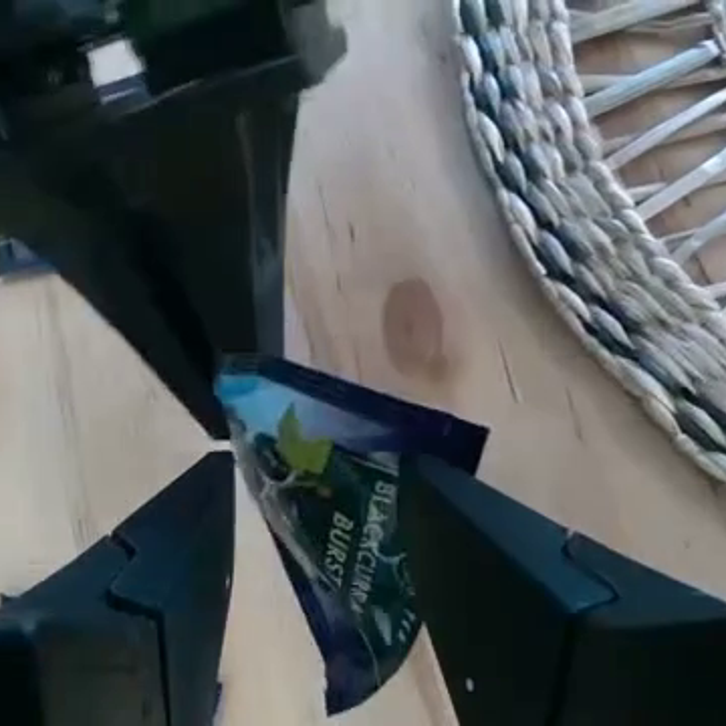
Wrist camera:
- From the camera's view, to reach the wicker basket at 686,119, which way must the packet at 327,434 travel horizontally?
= right
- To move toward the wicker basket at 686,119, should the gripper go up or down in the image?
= up
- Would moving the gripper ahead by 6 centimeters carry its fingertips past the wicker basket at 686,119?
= nope
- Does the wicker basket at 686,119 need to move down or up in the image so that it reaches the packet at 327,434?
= down
